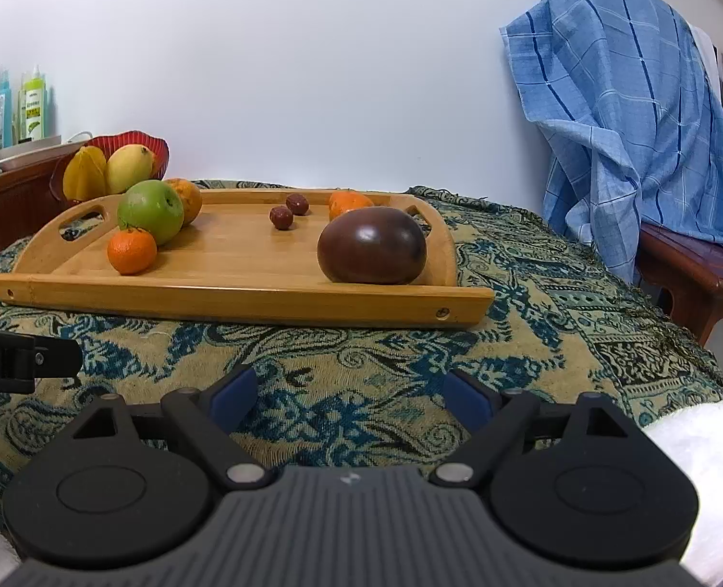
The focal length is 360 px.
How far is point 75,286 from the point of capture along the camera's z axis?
180 mm

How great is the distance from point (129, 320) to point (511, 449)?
0.729ft

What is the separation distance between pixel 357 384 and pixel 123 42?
2.843 feet

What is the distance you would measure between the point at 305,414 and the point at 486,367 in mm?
101

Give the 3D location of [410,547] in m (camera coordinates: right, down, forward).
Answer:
(0.007, 0.035, 0.040)

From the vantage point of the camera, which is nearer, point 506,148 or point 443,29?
point 443,29

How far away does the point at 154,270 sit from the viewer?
0.24 m

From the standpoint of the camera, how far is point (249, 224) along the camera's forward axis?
340 millimetres

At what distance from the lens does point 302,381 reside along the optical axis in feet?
0.56

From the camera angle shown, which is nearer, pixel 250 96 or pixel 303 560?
pixel 303 560

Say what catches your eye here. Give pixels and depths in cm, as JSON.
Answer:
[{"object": "blue cloth", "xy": [620, 99], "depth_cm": 46.7}, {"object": "red bowl", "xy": [161, 145], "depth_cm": 51.3}, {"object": "bamboo tray", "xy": [240, 299], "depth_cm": 19.4}, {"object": "dark brown fruit", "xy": [372, 245], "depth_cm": 19.5}, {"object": "green apple", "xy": [150, 210], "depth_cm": 24.1}, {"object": "tangerine", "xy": [131, 251], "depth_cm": 21.8}]

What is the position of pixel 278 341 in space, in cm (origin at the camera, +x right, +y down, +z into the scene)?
(-4.6, 2.6, 19.5)

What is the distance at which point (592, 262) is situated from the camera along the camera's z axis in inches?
15.17

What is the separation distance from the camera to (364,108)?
24.97 inches

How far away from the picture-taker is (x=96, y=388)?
0.15 metres

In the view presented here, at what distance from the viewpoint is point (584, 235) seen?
53.0cm

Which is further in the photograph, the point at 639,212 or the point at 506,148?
the point at 506,148

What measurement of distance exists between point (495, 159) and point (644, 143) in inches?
13.35
